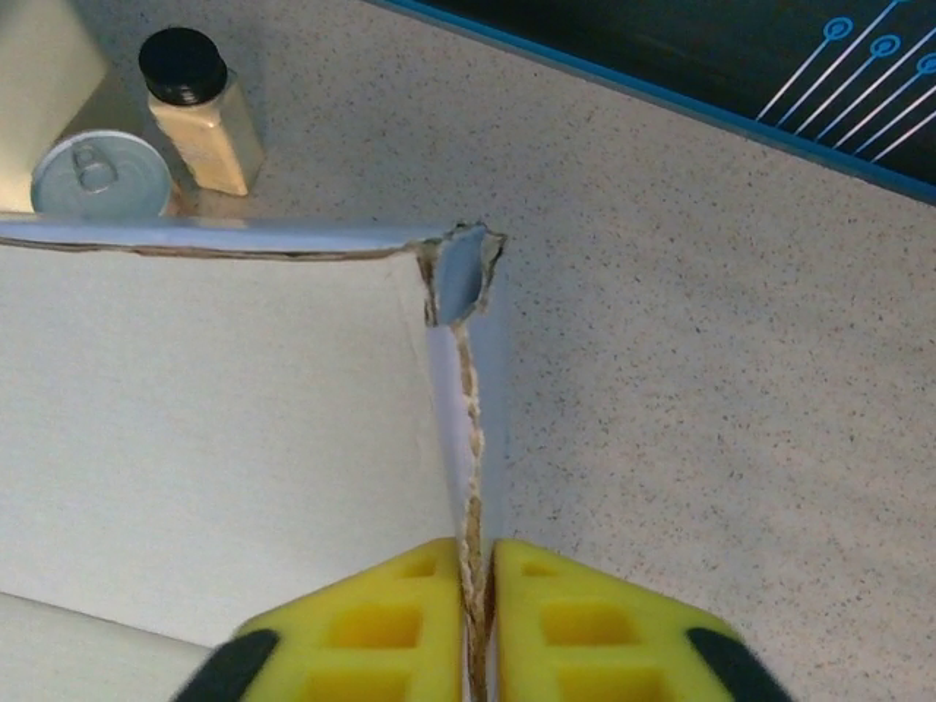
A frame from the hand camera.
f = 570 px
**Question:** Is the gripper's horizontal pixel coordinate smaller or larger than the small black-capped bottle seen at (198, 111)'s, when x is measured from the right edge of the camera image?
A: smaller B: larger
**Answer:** A

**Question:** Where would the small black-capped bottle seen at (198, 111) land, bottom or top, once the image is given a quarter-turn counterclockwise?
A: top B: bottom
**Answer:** B

